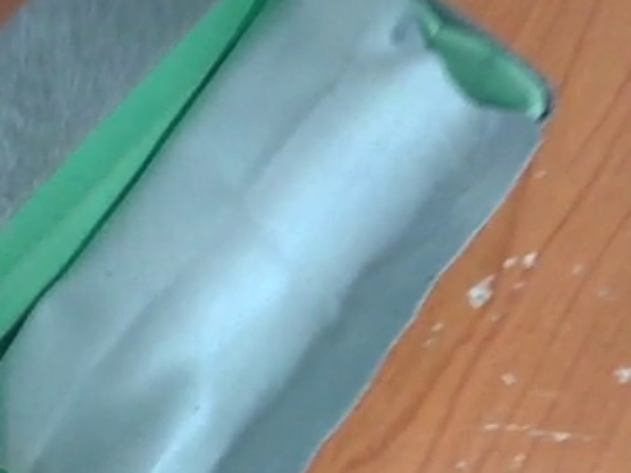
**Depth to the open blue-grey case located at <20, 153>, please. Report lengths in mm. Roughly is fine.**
About 92 mm

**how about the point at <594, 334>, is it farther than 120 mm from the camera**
Yes

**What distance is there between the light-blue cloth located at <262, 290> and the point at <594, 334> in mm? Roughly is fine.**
About 86 mm

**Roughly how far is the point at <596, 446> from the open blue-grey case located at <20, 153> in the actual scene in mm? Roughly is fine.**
About 155 mm

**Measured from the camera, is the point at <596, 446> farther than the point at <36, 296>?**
Yes

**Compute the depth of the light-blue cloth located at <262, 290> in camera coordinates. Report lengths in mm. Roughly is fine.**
About 171 mm

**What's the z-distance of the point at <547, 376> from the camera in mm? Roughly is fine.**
About 199 mm

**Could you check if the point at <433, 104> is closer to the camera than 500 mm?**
Yes

